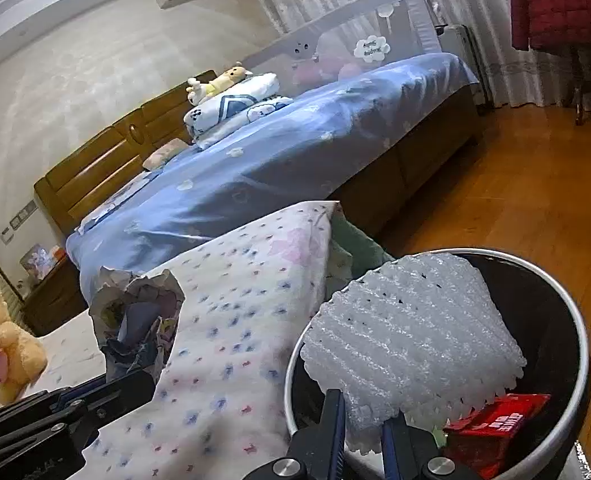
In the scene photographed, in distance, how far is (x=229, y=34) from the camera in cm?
287.4

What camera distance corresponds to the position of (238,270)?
1.195ft

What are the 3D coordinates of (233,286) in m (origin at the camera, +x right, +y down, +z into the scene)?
(-0.061, 0.044, 0.337)

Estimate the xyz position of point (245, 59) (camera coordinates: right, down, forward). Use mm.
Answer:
(-437, -1428, 2483)

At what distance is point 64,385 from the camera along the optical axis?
0.39m

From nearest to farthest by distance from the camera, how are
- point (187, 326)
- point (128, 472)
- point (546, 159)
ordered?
point (128, 472) → point (187, 326) → point (546, 159)

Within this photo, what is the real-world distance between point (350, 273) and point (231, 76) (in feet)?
5.98

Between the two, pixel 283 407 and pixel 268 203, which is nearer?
pixel 283 407

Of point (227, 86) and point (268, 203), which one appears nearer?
point (268, 203)

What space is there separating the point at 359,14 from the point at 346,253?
1.86 metres

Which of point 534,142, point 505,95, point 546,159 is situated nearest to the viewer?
point 546,159

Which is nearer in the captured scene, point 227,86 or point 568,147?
point 568,147

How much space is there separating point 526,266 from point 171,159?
2561 millimetres

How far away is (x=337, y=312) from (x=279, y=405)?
11.3 cm

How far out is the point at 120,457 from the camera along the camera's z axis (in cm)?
21.5

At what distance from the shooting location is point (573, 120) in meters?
1.45

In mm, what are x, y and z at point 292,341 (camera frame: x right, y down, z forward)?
(-3, 74, 252)

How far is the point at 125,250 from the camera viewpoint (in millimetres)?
679

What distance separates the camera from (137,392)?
0.16 m

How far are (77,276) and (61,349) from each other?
6.076 ft

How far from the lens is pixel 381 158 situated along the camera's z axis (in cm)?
110.6

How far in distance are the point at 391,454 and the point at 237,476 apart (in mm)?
128

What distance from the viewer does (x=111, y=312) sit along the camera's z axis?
0.18 m
